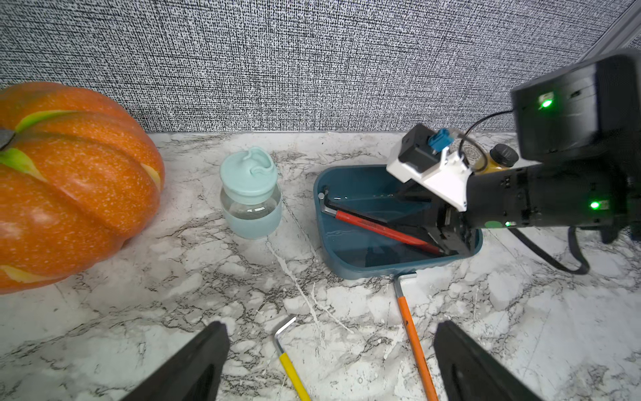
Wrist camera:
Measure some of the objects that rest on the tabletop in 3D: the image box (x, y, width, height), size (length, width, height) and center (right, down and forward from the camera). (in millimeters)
glass jar: [220, 147, 62, 92], [68, 67, 109], [-91, 5, 299] mm

